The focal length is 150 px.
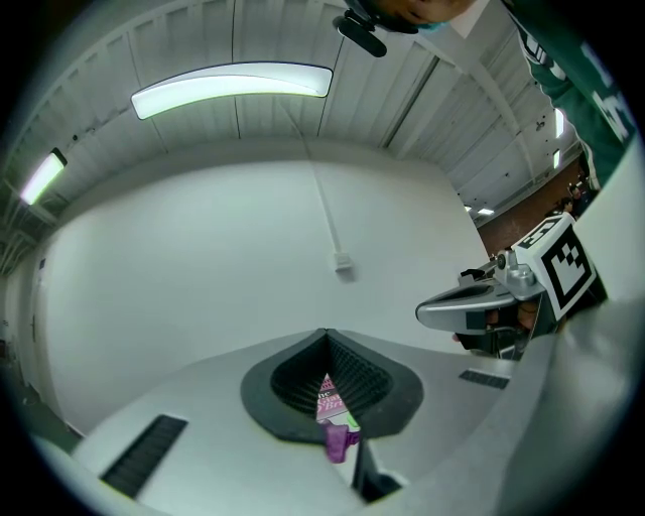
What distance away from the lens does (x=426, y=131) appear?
1292mm

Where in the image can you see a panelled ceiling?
(180, 39)
